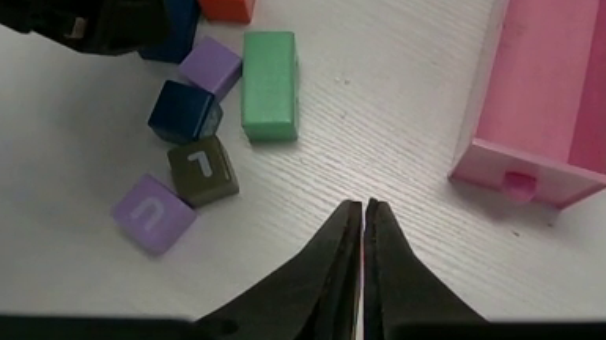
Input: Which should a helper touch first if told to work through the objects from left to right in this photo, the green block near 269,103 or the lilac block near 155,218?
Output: The lilac block.
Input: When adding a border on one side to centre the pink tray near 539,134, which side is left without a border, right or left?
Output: Left.
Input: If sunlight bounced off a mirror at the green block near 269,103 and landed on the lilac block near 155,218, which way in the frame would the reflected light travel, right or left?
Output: Left.
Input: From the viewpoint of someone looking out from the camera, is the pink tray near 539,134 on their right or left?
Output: Right.
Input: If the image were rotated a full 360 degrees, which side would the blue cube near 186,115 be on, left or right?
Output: Left.
